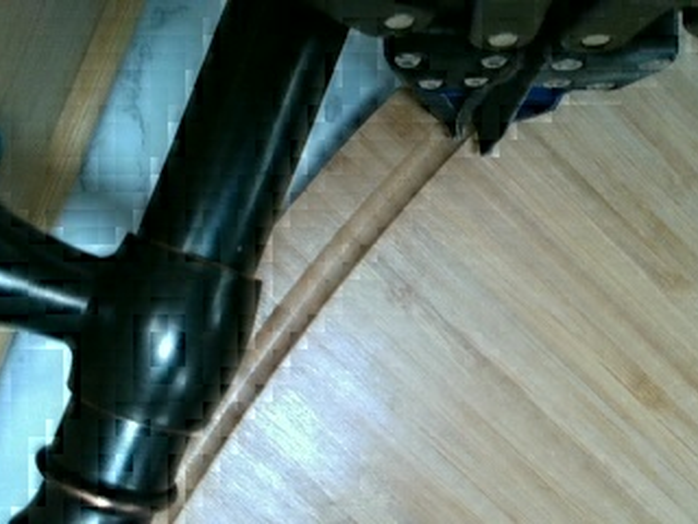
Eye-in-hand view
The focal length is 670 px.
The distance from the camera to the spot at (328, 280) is 197mm.
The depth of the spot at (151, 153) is 192mm.
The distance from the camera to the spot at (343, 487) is 198mm.
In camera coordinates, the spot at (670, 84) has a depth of 211mm.
